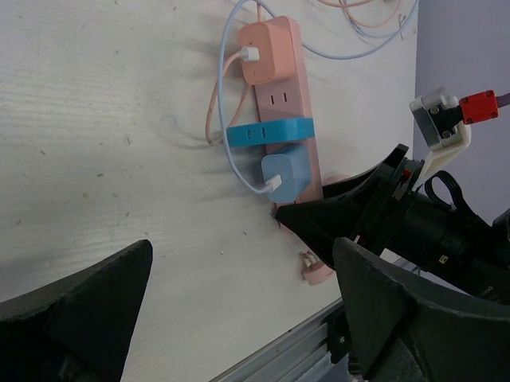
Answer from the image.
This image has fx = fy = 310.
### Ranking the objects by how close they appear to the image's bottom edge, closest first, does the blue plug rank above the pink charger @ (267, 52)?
yes

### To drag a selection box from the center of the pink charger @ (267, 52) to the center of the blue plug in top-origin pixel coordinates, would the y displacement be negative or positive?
positive

